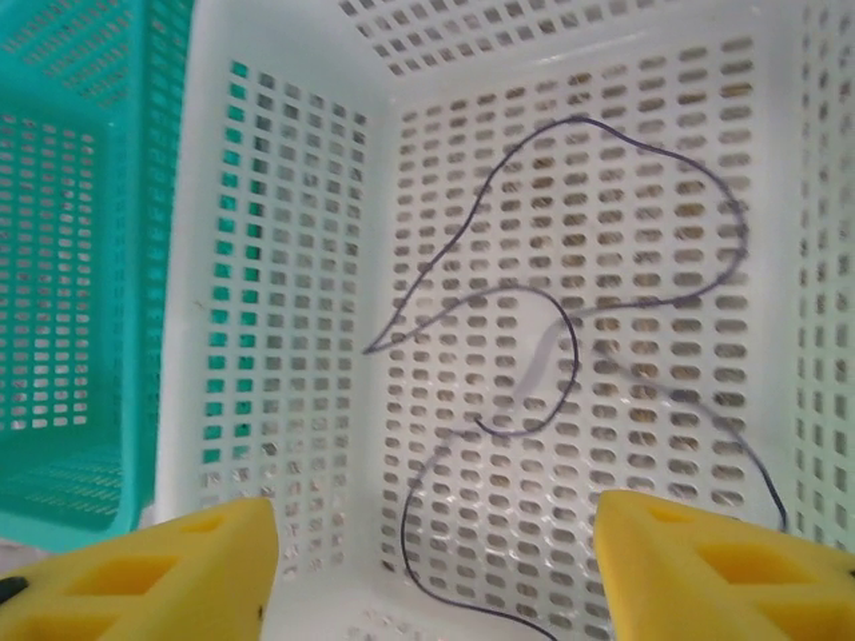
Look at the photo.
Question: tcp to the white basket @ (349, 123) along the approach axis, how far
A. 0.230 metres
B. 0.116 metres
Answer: A. 0.230 metres

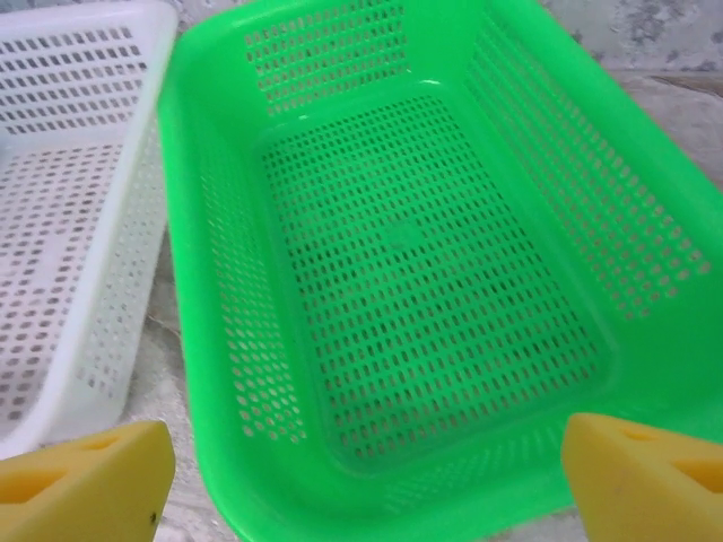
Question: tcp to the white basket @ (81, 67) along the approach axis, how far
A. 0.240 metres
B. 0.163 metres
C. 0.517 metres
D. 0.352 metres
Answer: D. 0.352 metres

